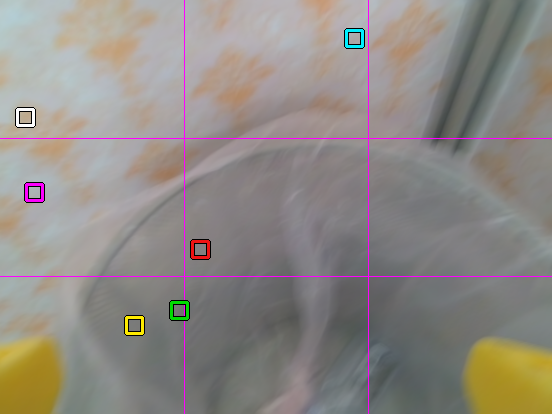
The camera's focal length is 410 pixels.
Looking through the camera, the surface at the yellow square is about 24.0cm away.
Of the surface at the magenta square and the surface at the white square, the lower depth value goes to the surface at the white square.
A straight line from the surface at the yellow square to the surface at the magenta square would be 15.8cm long.
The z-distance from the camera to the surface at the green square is 29.0cm.
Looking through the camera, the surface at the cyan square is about 30.7cm away.
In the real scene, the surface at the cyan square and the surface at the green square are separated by 23.8cm, point to point.
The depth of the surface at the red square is 28.5cm.
